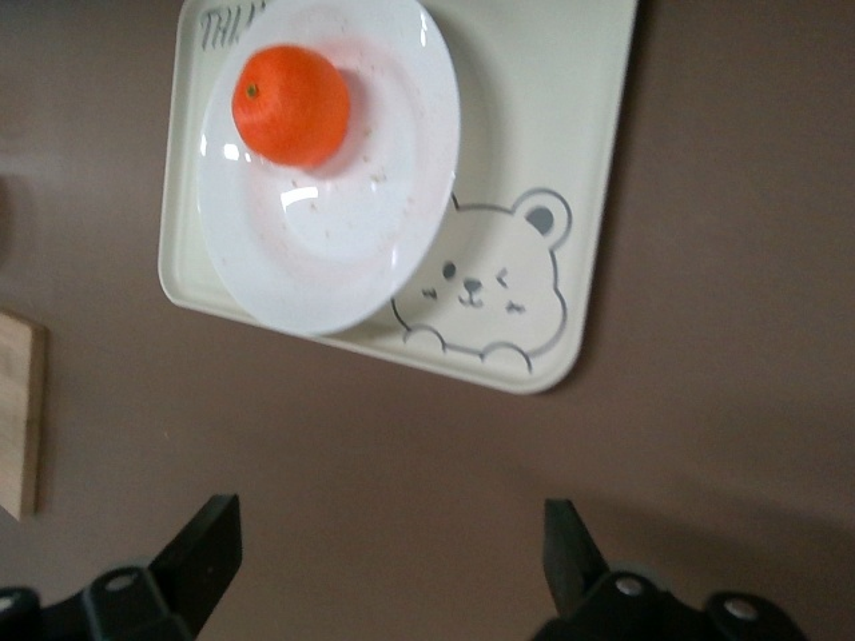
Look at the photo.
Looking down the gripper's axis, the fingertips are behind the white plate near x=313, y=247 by 223 mm.
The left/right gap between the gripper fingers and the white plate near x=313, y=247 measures 72 mm left.
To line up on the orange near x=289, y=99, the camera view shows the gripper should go up.
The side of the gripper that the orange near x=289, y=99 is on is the left.
